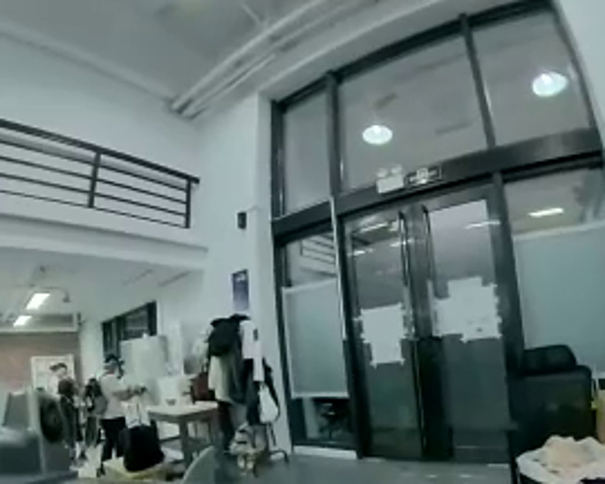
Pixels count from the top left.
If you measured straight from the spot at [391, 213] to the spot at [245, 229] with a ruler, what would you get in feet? 5.9
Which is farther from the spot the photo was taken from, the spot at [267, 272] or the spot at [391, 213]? spot at [267, 272]
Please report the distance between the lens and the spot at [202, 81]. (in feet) 15.9
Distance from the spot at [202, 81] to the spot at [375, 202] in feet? 10.2
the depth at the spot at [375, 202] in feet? 11.2
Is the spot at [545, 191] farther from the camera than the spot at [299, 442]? nope
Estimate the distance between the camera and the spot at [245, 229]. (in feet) 14.0
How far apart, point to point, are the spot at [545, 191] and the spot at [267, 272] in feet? 10.0
